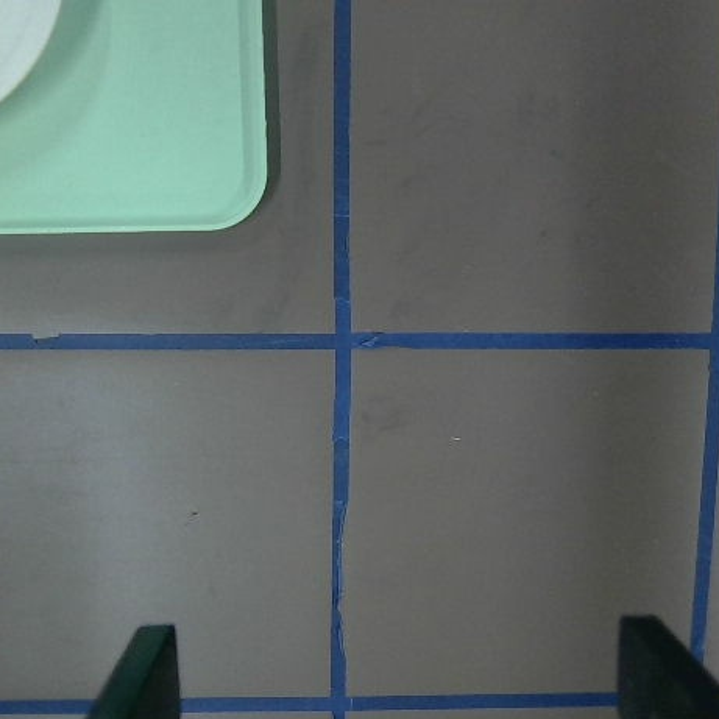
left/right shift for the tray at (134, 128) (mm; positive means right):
-135
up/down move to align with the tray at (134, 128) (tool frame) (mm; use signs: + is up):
175
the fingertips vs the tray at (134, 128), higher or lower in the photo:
lower
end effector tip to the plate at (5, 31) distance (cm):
41.7
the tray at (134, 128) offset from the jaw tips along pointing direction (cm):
28.5
